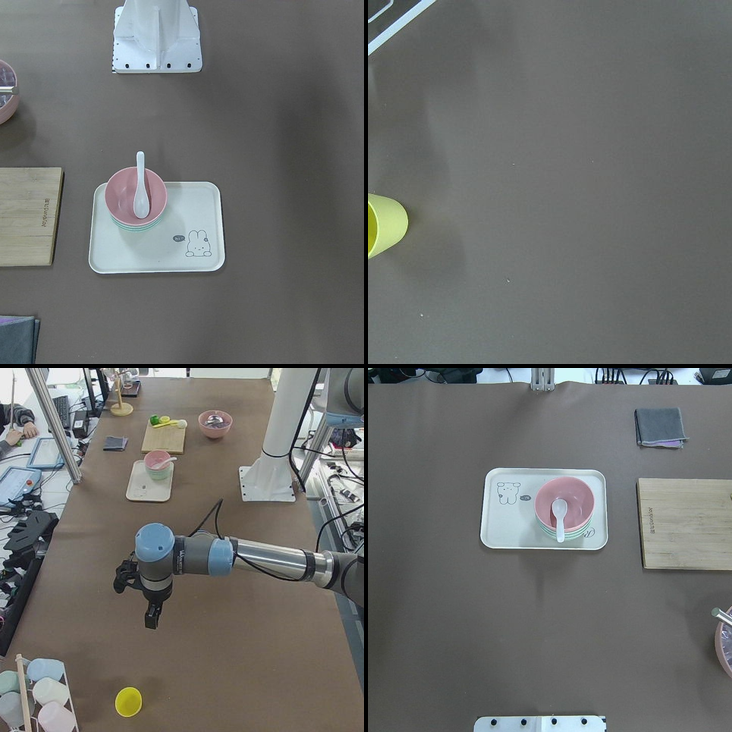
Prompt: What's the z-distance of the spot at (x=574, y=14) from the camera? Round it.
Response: ~16 inches.

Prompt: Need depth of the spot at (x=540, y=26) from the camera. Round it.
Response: ~16 inches.

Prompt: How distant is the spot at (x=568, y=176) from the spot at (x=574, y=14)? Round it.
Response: ~7 inches.

